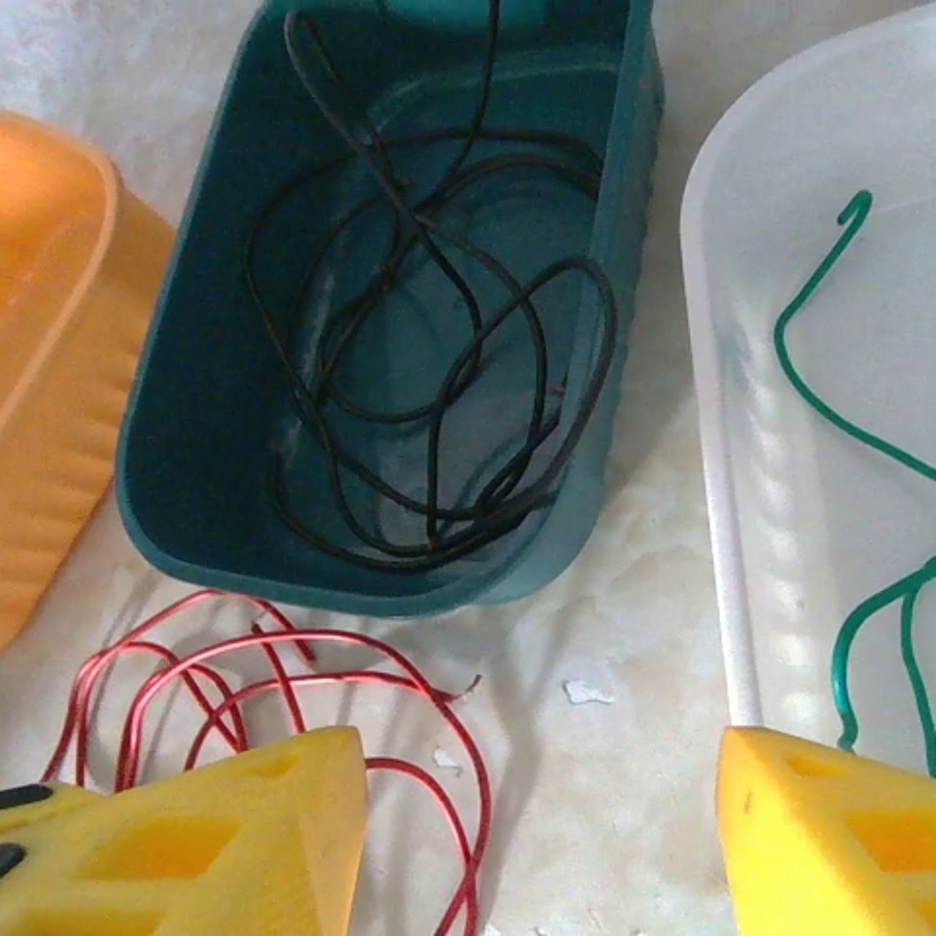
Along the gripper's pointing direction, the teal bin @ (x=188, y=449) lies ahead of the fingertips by 18 cm.
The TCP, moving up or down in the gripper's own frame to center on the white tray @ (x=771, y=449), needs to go 2 cm down.
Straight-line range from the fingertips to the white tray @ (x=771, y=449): 16 cm.
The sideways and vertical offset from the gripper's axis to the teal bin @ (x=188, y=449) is 12 cm to the left and 4 cm down.
